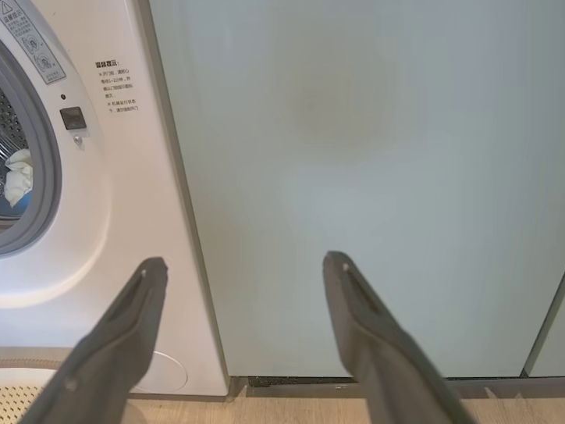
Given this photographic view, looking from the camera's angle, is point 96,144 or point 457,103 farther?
point 96,144

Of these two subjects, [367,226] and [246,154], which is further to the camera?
[367,226]

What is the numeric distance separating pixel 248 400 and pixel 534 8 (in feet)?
1.991

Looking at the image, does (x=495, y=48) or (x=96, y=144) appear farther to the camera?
(x=96, y=144)

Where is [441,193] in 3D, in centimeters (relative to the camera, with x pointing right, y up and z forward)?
(15.5, 1.8, 39.2)

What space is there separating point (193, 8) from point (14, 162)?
47.9 centimetres

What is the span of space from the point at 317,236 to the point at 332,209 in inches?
1.42

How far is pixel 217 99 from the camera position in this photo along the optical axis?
0.342 m

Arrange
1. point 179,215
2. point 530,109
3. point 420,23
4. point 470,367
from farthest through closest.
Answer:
point 470,367
point 179,215
point 530,109
point 420,23

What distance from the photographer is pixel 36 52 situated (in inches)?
13.18

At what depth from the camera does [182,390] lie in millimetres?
580

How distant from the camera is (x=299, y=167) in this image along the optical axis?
377mm

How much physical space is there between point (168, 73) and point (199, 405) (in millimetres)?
517

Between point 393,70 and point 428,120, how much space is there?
57 millimetres

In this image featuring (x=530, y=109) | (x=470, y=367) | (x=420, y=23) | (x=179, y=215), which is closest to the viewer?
(x=420, y=23)

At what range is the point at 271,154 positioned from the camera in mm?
370

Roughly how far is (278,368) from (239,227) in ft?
0.803

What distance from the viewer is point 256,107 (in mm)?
346

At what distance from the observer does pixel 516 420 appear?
570 millimetres

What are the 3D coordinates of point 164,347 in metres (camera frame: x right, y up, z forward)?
(-0.169, -0.193, 0.525)

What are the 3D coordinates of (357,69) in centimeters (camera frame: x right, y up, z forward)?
(6.2, 12.0, 32.9)

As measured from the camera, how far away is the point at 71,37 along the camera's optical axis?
31.1 centimetres

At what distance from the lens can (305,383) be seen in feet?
1.906
